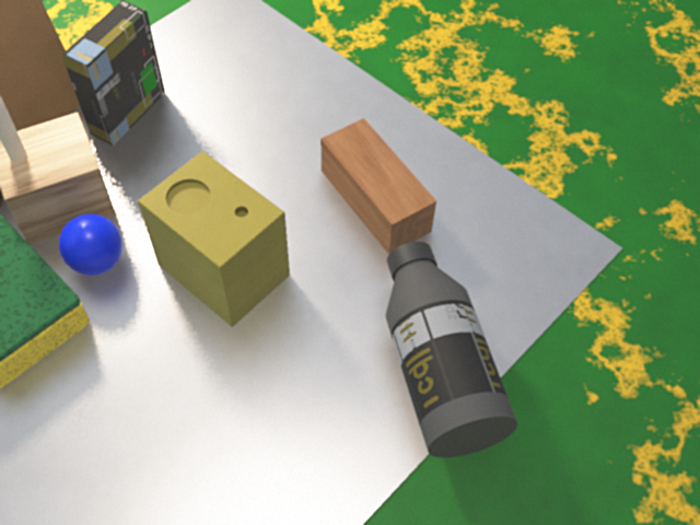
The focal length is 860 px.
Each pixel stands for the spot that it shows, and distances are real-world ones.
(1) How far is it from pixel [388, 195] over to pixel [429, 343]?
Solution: 12.1 centimeters
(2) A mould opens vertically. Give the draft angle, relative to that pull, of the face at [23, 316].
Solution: 90°
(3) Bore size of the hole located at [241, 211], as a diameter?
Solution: 0.8 centimeters
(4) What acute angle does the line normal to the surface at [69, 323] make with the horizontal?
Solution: 1°
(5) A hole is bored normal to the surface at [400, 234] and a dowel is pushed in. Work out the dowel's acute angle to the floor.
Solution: 0°
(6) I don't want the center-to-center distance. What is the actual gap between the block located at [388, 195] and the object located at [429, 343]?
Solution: 2.0 centimeters
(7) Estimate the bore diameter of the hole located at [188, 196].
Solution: 2.7 centimeters
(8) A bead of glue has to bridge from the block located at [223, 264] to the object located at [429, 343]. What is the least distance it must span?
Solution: 6.3 centimeters
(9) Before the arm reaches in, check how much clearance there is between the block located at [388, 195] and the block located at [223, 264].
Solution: 6.5 centimeters
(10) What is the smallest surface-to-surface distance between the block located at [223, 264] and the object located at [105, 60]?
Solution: 10.2 centimeters
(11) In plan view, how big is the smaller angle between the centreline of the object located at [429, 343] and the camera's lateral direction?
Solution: 76°
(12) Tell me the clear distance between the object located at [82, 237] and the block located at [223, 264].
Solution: 2.0 centimeters
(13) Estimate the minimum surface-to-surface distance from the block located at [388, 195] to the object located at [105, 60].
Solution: 14.2 centimeters
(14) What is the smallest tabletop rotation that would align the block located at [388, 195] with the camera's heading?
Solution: 34°
